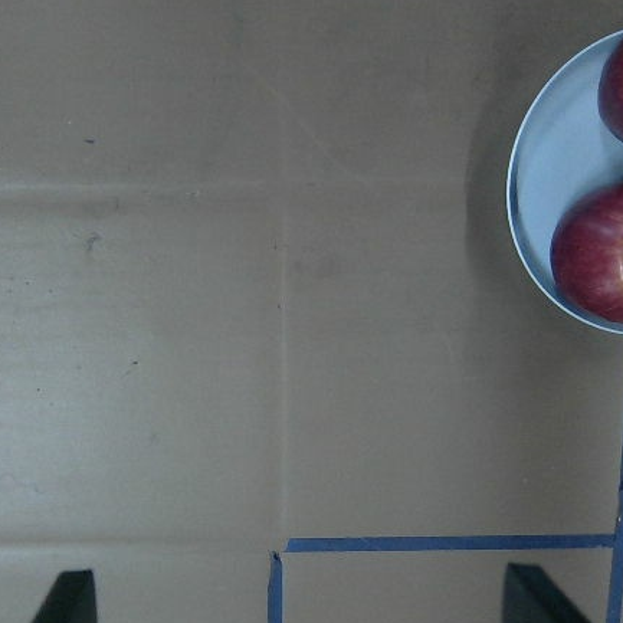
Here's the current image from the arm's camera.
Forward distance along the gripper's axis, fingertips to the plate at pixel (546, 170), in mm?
267 millimetres
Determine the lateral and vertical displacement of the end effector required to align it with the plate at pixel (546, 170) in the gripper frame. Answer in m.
0.17 metres to the right; 0.14 metres up
